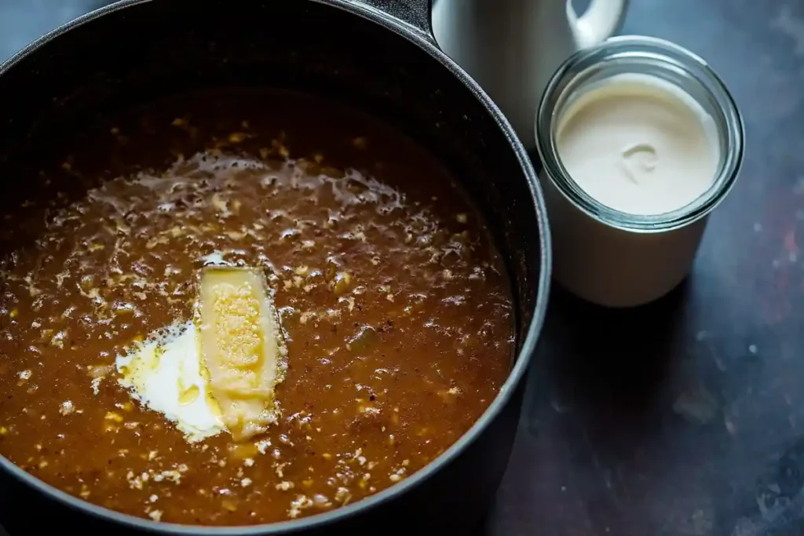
the glass jar at column 608, row 231 z distance from camera: 66.3 cm
width of the jar of cream at column 634, row 166 in scene: 8.1 cm
the parmesan rind actual length: 6.6 cm
width of the glass jar at column 608, row 231 in scene: 7.7 cm
